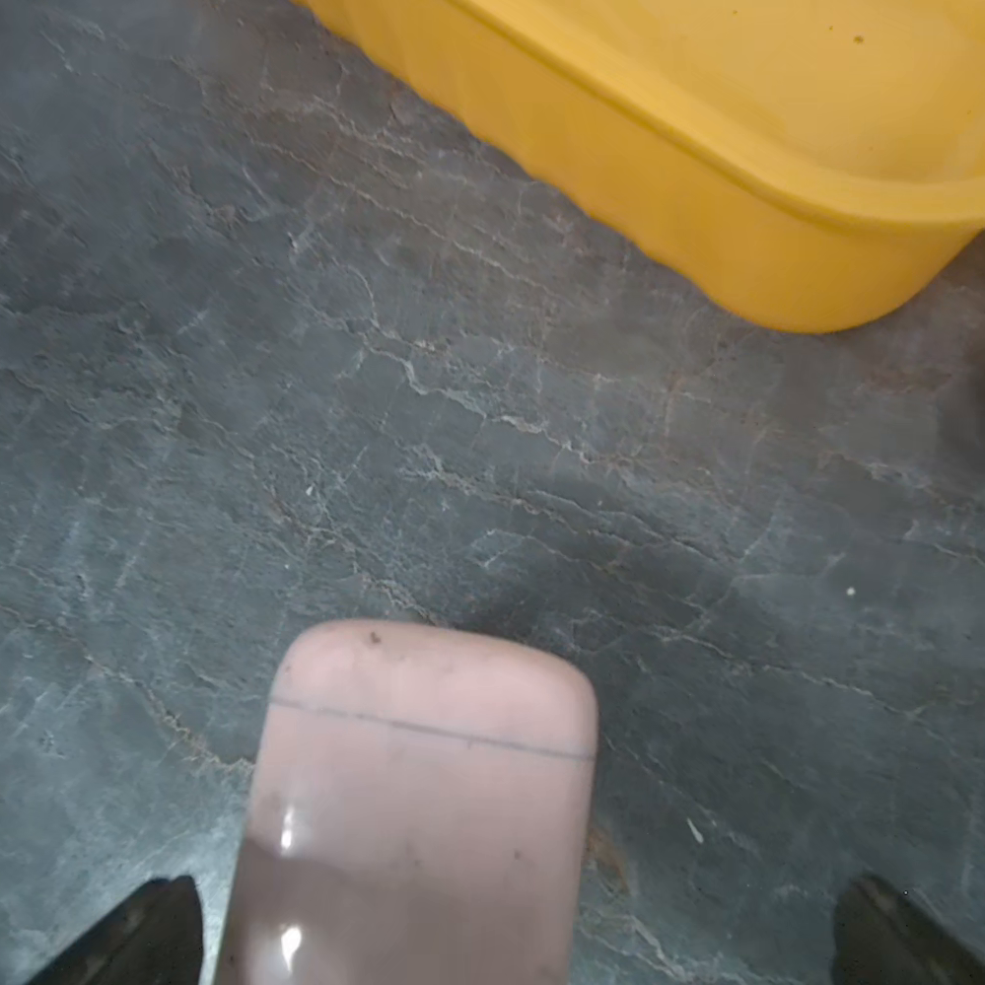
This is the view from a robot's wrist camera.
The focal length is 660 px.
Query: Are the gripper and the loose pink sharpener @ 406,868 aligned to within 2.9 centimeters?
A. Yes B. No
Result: A.
